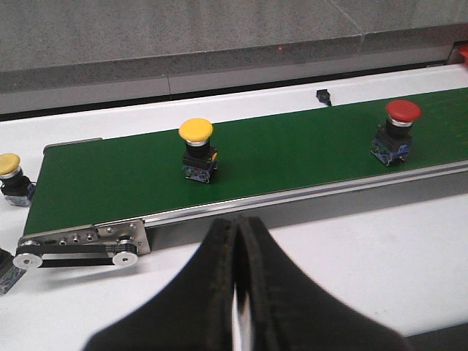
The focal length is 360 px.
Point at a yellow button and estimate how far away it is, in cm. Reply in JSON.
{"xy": [195, 129], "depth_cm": 40.1}
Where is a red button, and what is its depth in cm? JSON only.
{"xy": [405, 111], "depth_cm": 41.6}
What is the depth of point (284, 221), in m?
0.480
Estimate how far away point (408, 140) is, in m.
0.428
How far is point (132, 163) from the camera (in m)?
0.467
